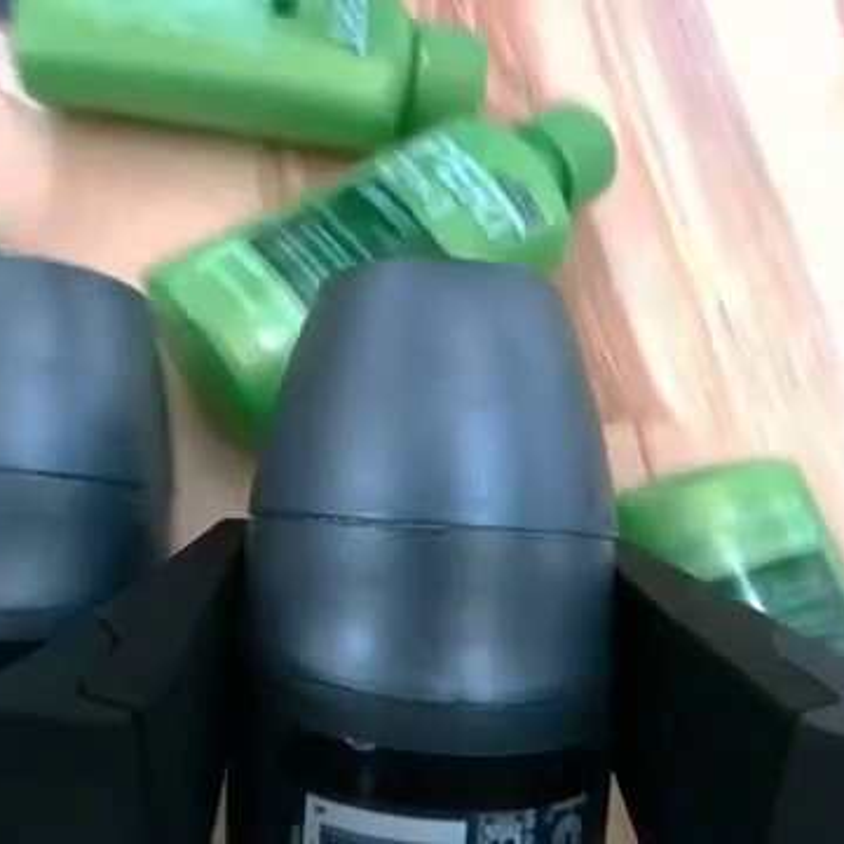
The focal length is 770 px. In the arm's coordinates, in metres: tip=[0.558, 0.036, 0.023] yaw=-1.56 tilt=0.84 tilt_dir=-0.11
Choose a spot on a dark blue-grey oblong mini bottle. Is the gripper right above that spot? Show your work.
Dark blue-grey oblong mini bottle: at (434, 470)
Going straight down, the gripper lands at: (408, 556)
Gap right in the image ≈ -0.005 m (as if seen from straight overhead; perspective puts the point's pixel right of the landing spot)
Gap up in the image ≈ -0.002 m
Image right, in the arm's axes = (cos(yaw), sin(yaw)) = (cos(-1.56), sin(-1.56)) = (0.011, -1.000)
Image up, in the arm's axes = (-sin(yaw), cos(yaw)) = (1.000, 0.011)
Move = gap right · image right + gap up · image up = -0.005 · (0.011, -1.000) + (-0.002) · (1.000, 0.011) = (-0.002, 0.005) m
New position = tip + move = (0.558, 0.036) + (-0.002, 0.005) = (0.556, 0.041) m
Length of the move = √((-0.002)² + 0.005²) = 0.005 m
Lined up (within 0.02 m)? 0.005 < 0.02, so yes
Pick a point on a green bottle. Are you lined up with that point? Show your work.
Green bottle: at (373, 223)
Going straight down, the gripper lands at: (408, 556)
Gap right in the image ≈ -0.003 m
Gap up in the image ≈ 0.060 m
Image right, in the arm's axes = (cos(yaw), sin(yaw)) = (cos(-1.56), sin(-1.56)) = (0.011, -1.000)
Image up, in the arm's axes = (-sin(yaw), cos(yaw)) = (1.000, 0.011)
Move = gap right · image right + gap up · image up = -0.003 · (0.011, -1.000) + 0.060 · (1.000, 0.011) = (0.060, 0.004) m
New position = tip + move = (0.558, 0.036) + (0.060, 0.004) = (0.618, 0.040) m
Length of the move = √(0.060² + 0.004²) = 0.060 m
Lined up (within 0.02 m)? 0.060 ≥ 0.02, so no
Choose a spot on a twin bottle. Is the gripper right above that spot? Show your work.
Twin bottle: at (8, 458)
Going straight down, the gripper lands at: (408, 556)
Gap right in the image ≈ -0.053 m
Gap up in the image ≈ 0.006 m
Image right, in the arm's axes = (cos(yaw), sin(yaw)) = (cos(-1.56), sin(-1.56)) = (0.011, -1.000)
Image up, in the arm's axes = (-sin(yaw), cos(yaw)) = (1.000, 0.011)
Move = gap right · image right + gap up · image up = -0.053 · (0.011, -1.000) + 0.006 · (1.000, 0.011) = (0.005, 0.053) m
New position = tip + move = (0.558, 0.036) + (0.005, 0.053) = (0.563, 0.089) m
Length of the move = √(0.005² + 0.053²) = 0.053 m
Lined up (within 0.02 m)? 0.053 ≥ 0.02, so no
